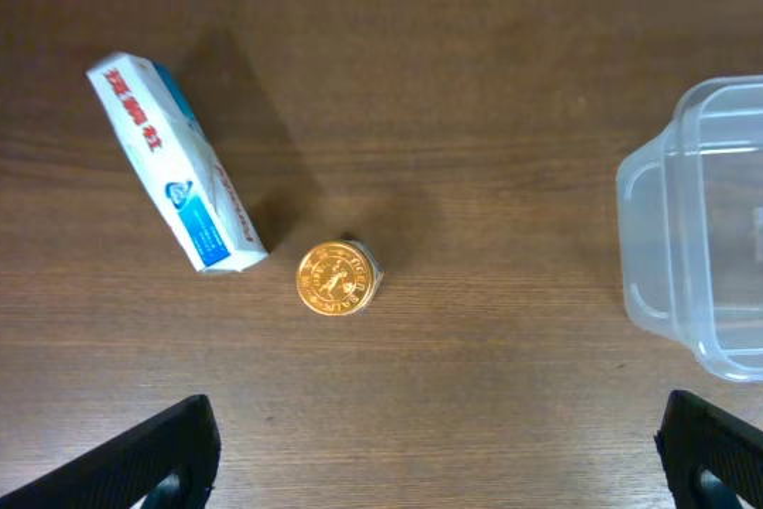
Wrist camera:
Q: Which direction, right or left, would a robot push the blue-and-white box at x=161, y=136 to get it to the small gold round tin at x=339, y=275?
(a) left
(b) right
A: (b)
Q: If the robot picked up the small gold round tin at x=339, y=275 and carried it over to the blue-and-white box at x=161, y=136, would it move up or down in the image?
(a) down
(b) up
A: (b)
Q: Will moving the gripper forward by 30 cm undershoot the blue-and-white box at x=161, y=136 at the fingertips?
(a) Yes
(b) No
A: (b)
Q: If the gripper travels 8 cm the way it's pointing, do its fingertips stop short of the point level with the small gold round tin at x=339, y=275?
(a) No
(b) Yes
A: (b)
